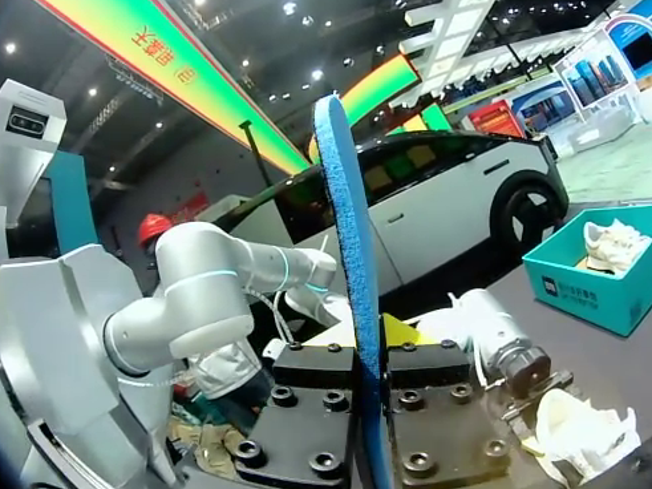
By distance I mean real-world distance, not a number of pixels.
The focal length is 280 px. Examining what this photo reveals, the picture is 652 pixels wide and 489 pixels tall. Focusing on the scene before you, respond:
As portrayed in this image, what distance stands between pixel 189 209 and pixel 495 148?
6749 mm

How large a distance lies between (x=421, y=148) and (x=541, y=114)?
5.832m

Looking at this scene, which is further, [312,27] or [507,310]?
[312,27]

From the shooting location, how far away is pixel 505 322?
0.423 meters

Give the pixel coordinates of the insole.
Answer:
[361, 294]

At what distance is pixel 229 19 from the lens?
4.007 metres

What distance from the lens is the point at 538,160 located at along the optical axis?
2302 millimetres

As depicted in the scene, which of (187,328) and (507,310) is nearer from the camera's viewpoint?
(187,328)

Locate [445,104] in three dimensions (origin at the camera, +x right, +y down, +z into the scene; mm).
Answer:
(3078, -3693, 6285)

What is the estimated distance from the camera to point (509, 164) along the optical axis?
234.8 centimetres

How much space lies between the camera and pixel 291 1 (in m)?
4.048

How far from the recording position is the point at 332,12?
4.528 m

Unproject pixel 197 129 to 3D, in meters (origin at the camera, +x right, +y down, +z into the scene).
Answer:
(-3.389, -2.770, 6.228)

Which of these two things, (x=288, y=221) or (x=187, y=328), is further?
(x=288, y=221)

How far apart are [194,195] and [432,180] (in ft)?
19.795

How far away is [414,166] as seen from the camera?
261.0 cm

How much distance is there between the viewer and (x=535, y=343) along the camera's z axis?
47.9 centimetres

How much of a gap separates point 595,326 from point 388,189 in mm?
2460
